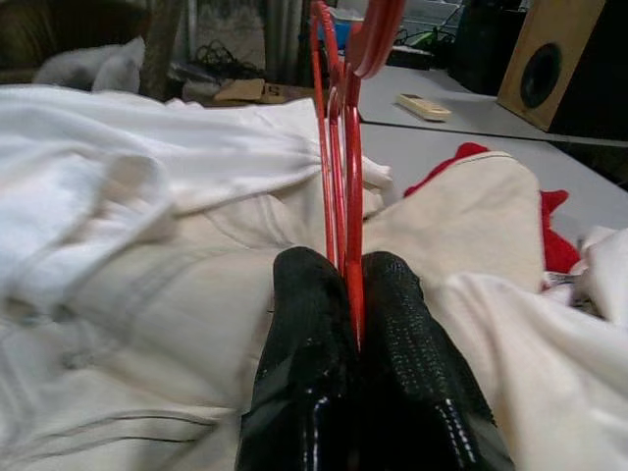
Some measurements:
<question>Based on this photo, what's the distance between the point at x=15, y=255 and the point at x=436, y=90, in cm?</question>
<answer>roughly 86.2 centimetres</answer>
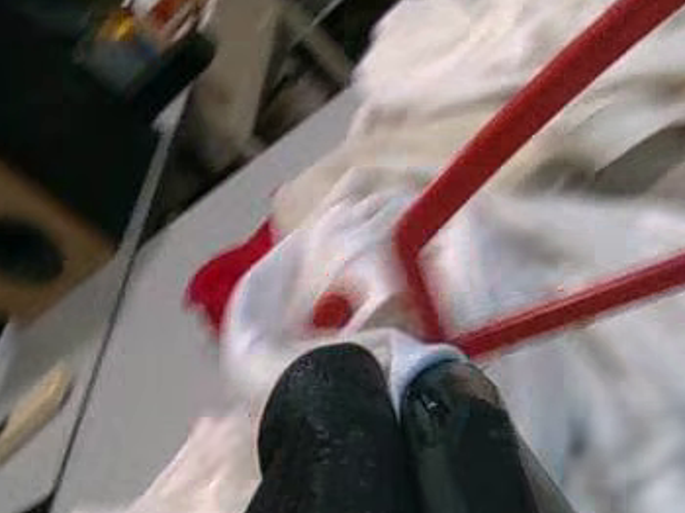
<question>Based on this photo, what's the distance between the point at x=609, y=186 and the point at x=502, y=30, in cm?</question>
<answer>roughly 20.5 centimetres</answer>
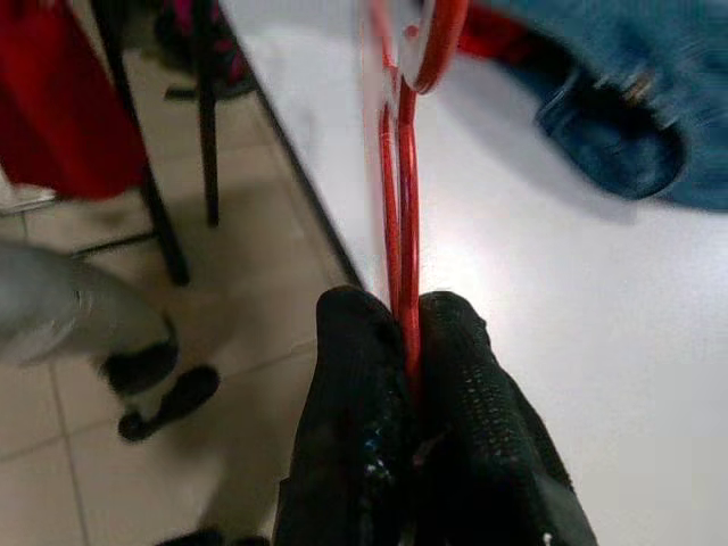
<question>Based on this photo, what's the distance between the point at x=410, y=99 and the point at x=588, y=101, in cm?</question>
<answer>roughly 24.0 centimetres</answer>
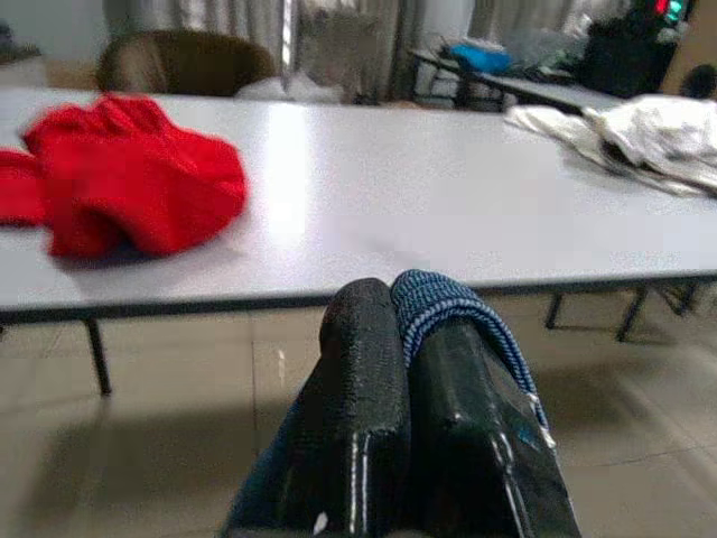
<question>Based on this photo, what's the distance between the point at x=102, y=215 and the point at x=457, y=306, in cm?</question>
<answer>roughly 29.2 centimetres</answer>
